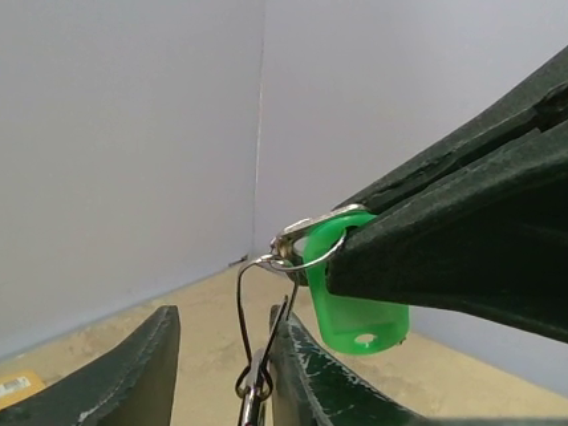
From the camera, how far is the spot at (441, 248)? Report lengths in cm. 10.3
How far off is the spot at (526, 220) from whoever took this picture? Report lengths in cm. 9.7
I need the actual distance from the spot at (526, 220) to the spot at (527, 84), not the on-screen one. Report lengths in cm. 2.6
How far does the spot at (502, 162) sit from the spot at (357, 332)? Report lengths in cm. 5.7
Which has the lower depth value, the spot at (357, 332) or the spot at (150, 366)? spot at (150, 366)
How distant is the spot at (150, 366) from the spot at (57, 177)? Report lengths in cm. 59.4
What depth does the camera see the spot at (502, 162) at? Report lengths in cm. 9.4
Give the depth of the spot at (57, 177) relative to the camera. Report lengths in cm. 62.7
